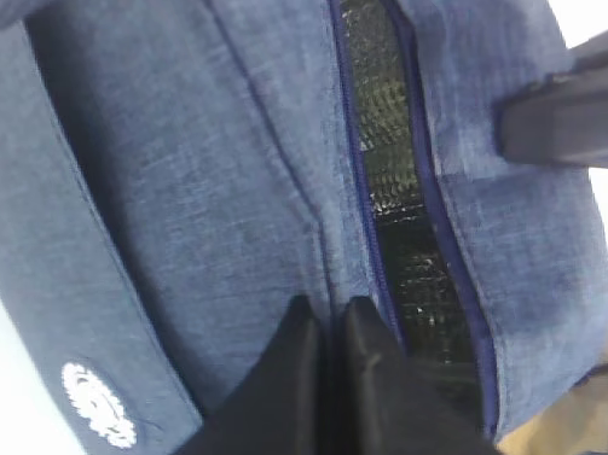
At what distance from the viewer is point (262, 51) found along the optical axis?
101 mm

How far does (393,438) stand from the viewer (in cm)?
7.3

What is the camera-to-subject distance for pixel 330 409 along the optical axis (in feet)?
0.337

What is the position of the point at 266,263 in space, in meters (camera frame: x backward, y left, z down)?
(-0.115, 0.007, 0.007)

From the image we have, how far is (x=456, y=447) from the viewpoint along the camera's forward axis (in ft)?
0.232

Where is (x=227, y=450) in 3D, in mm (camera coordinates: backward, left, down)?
(-71, 9, 25)

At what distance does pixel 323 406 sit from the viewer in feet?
0.331

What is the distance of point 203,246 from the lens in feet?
0.397

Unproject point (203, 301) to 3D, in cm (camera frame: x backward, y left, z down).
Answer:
(-12.7, 2.1, 1.5)

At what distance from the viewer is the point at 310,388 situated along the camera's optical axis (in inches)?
3.45

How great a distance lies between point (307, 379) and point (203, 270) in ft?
0.141

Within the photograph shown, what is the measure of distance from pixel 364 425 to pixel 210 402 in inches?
2.65

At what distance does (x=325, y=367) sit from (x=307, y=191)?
0.099 ft

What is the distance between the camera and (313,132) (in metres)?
0.105

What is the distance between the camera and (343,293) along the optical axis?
109 mm
